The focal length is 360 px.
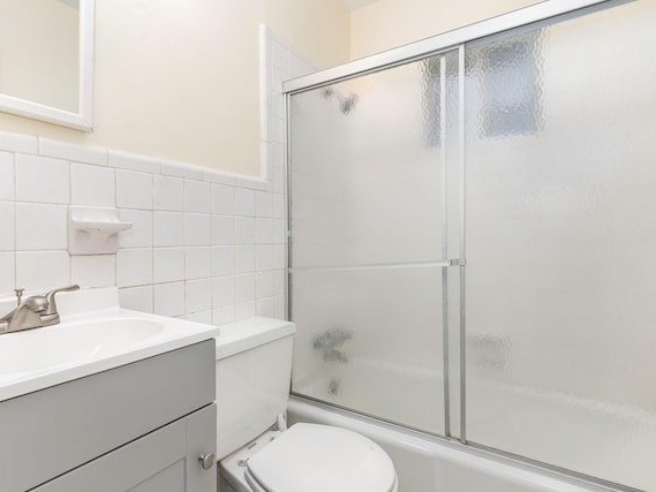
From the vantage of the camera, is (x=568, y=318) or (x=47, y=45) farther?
(x=568, y=318)

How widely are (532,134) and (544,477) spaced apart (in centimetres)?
111

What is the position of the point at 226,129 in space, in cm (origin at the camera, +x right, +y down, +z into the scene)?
(-40, -46, 141)

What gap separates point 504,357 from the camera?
1.27 meters

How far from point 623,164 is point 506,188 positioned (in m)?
0.31

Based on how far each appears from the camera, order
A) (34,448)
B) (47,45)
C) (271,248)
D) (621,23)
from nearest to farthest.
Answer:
(34,448)
(47,45)
(621,23)
(271,248)

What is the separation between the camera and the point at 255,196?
1.53 meters

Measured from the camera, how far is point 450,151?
134cm

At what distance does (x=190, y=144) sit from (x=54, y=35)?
45 centimetres

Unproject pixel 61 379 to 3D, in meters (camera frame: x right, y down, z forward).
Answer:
(-0.41, 0.21, 0.54)

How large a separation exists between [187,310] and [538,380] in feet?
3.99

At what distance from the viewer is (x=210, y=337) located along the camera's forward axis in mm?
811

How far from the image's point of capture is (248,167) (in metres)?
1.52

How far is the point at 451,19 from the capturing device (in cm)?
206

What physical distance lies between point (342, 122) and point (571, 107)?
0.84m

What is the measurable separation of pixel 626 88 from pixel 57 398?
61.8 inches

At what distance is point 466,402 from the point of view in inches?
51.8

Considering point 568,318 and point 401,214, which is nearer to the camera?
point 568,318

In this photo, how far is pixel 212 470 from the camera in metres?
0.81

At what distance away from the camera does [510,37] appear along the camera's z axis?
48.6 inches

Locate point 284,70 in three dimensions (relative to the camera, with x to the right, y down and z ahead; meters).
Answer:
(-0.21, -0.85, 1.73)

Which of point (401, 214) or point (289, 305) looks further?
point (289, 305)

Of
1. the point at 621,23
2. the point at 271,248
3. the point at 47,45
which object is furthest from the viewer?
the point at 271,248
